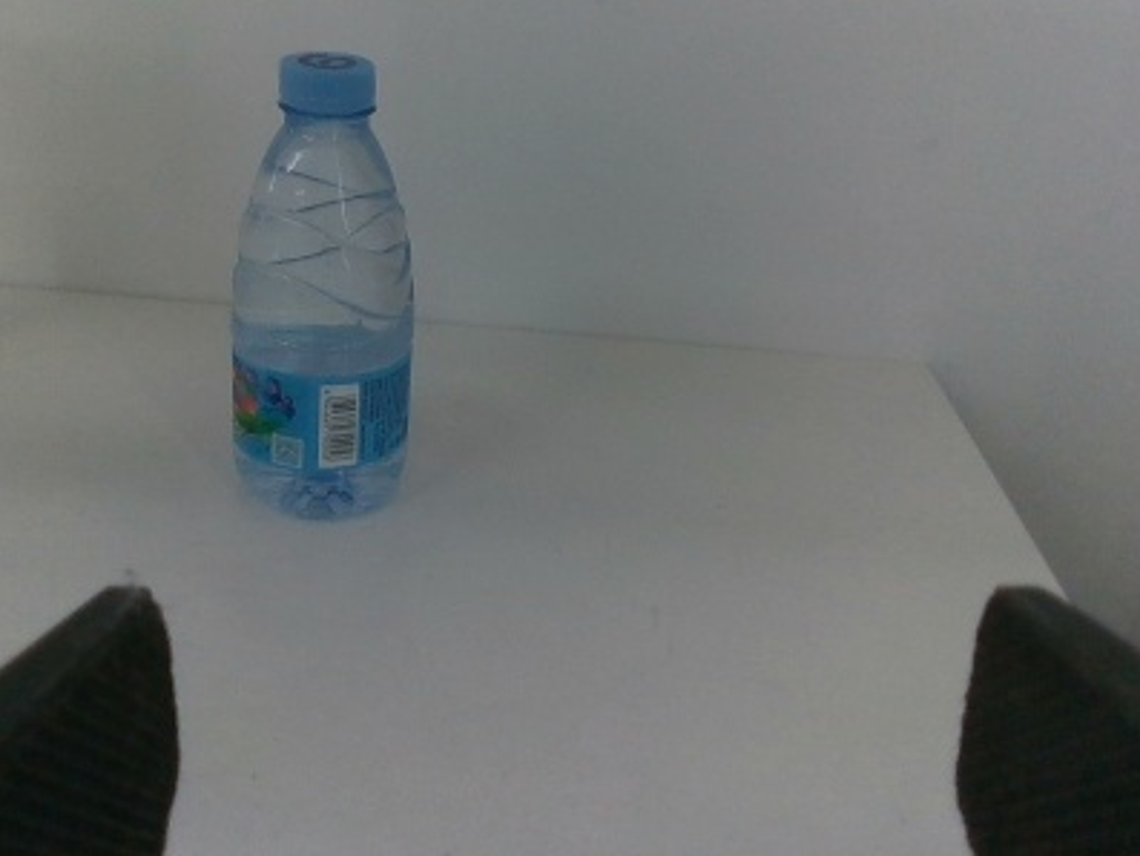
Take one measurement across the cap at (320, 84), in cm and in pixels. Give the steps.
Actual span ≈ 3.1 cm
Edges: (279, 84), (374, 84)
Apparent span = 374 − 279 = 95 px
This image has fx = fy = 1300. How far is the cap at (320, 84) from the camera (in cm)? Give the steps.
Depth = focal length × actual span / apparent span = 1300 × 3.1 / 95 = 42.4 cm
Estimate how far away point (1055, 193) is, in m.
0.62
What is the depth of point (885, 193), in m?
0.63
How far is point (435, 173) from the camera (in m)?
0.63
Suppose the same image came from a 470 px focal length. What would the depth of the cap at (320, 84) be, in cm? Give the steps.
Depth = focal length × actual span / apparent span = 470 × 3.1 / 95 = 15.3 cm
